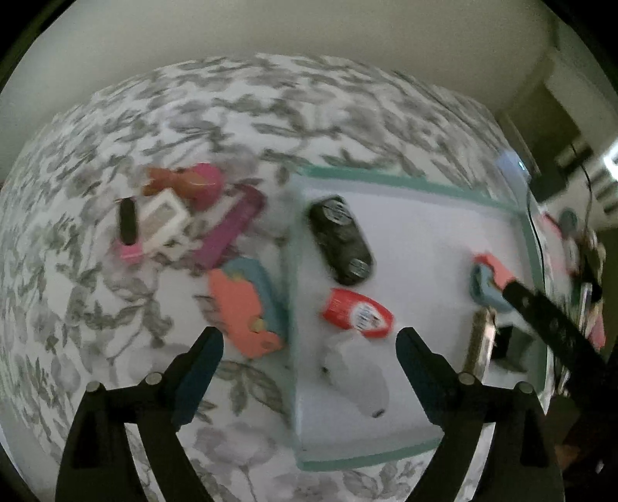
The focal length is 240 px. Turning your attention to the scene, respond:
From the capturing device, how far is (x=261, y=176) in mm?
205

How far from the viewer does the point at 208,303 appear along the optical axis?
0.559ft

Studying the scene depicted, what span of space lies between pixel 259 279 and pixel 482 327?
0.196 metres

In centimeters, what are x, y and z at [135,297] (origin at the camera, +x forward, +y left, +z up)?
(16.4, 14.9, -2.7)

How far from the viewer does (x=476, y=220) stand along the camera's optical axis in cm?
21.6

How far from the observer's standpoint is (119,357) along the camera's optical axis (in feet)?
0.482

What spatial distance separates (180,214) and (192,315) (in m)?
0.080

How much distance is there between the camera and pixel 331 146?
8.71 inches

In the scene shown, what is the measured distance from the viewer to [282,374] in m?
0.162

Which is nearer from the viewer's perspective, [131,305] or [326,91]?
[131,305]

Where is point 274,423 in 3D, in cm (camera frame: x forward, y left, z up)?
(14.9, 2.6, -12.0)

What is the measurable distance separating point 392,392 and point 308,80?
379mm

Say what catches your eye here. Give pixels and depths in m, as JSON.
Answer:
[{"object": "pink doll", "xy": [193, 182], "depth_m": 0.159}, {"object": "purple bar", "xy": [232, 228], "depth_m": 0.181}, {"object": "black toy car", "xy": [342, 239], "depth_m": 0.163}]

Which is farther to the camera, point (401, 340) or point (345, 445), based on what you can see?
point (345, 445)

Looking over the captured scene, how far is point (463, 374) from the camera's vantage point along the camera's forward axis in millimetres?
69

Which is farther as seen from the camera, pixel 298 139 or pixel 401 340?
pixel 298 139

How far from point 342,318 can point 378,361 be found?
0.051 m

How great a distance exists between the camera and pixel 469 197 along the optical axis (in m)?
0.199
